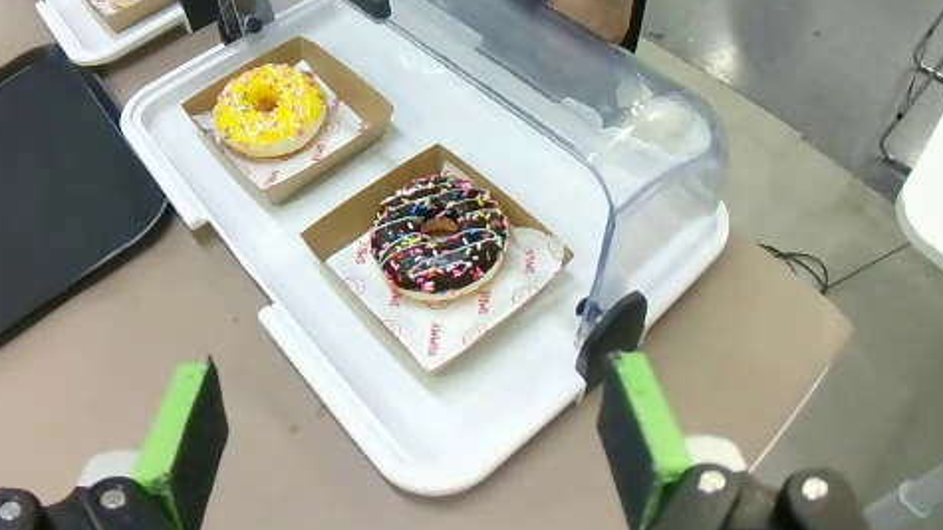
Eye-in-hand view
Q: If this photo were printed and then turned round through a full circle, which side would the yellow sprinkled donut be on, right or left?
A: left
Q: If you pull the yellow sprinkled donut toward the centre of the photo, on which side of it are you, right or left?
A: right
